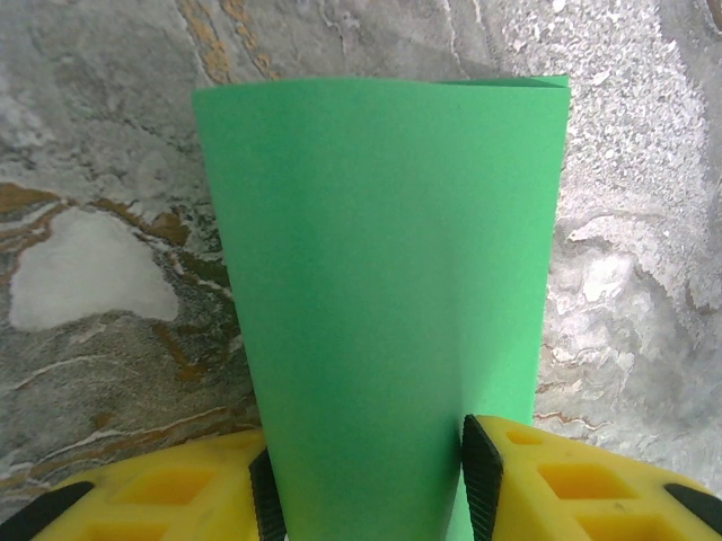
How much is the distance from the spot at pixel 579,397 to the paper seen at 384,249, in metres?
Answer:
That's roughly 0.11 m.
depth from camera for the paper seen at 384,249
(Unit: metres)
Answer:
Around 0.07 m.
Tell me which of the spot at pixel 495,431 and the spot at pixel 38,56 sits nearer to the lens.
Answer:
The spot at pixel 38,56 is the nearer one.
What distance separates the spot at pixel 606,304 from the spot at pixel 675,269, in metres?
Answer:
~0.04 m
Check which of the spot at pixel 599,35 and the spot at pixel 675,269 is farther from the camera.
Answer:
Looks like the spot at pixel 675,269.
